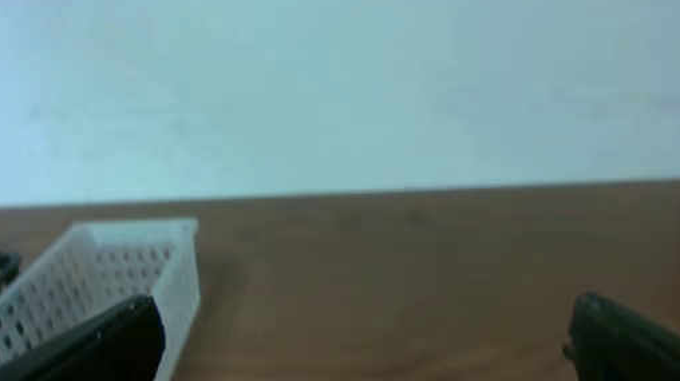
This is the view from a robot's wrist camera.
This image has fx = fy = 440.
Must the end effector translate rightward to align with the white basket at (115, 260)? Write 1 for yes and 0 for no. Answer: 0
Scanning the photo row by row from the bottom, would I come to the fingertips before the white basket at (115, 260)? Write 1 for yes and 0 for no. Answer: 1.
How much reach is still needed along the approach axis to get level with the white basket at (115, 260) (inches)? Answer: 10.7 inches.
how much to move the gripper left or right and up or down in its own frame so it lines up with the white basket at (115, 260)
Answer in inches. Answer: 9.3 inches to the left, 7.2 inches down.
